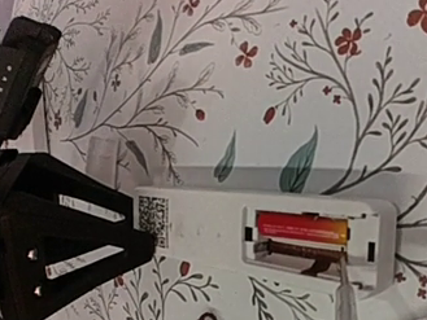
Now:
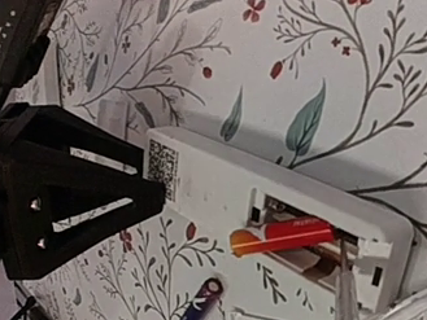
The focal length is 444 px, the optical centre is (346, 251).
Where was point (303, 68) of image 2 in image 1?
[295, 114]
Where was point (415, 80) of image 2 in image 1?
[403, 129]
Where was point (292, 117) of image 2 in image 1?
[285, 160]
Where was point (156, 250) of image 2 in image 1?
[149, 285]
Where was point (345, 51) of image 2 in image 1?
[336, 99]
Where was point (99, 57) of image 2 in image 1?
[87, 94]
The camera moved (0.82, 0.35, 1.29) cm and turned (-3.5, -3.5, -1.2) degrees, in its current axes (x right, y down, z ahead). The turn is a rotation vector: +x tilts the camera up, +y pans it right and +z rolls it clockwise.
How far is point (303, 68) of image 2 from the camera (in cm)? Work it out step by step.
Match in image 1: (295, 114)
Lens distortion: too large to triangulate
Estimated depth ≈ 17.0 cm
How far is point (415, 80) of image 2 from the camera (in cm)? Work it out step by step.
Match in image 1: (403, 129)
Lens distortion: too large to triangulate
Estimated depth ≈ 14.3 cm
